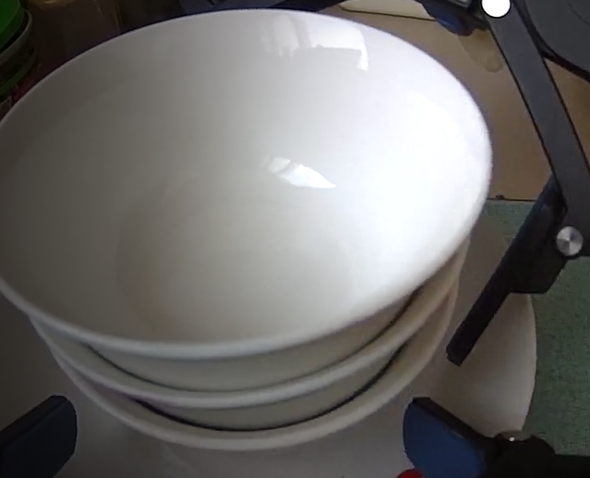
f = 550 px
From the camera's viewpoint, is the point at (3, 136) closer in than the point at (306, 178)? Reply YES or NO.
YES
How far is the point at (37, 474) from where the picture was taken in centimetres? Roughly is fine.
11 centimetres
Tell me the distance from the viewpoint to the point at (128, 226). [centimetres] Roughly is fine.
13 centimetres
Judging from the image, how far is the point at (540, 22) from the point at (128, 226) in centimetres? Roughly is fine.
12 centimetres
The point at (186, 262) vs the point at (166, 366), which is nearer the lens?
the point at (166, 366)
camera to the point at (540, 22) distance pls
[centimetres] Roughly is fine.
12 centimetres
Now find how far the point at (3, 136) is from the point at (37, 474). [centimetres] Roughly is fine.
8 centimetres
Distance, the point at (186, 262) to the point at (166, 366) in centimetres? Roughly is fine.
6 centimetres
